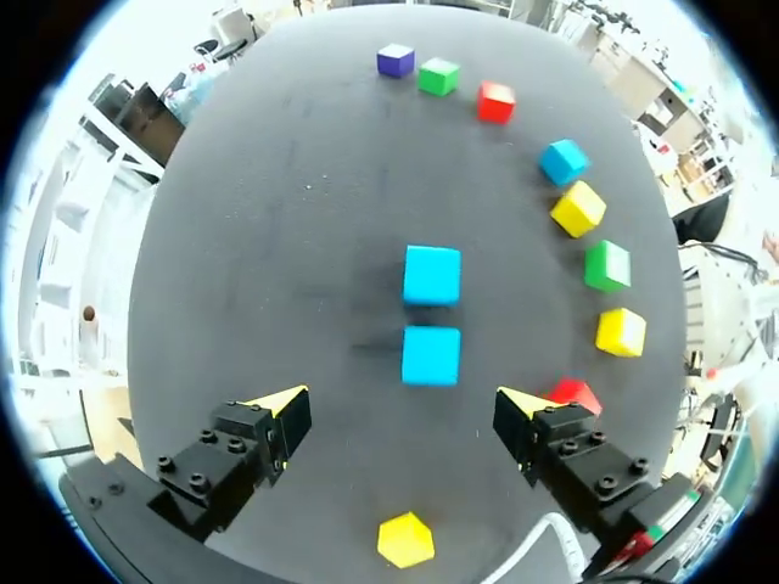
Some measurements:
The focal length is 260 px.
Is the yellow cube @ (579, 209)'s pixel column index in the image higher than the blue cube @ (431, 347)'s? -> Yes.
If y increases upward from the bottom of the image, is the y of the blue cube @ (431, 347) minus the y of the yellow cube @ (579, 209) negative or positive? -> Negative.
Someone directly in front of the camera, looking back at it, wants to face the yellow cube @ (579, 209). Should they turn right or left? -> Left.
